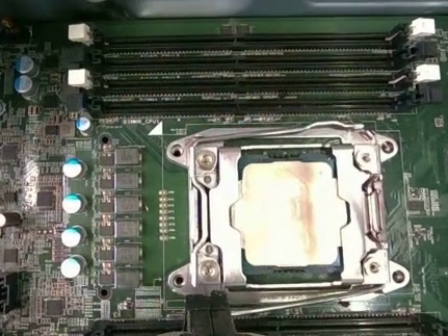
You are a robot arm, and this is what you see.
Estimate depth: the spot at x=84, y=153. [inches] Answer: Somewhere near 7.0 in.
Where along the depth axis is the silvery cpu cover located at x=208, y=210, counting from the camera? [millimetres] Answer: It's roughly 176 mm from the lens.
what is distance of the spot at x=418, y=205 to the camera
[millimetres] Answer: I'd say 191 mm.
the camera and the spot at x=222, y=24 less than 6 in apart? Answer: no
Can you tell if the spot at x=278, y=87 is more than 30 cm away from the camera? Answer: no
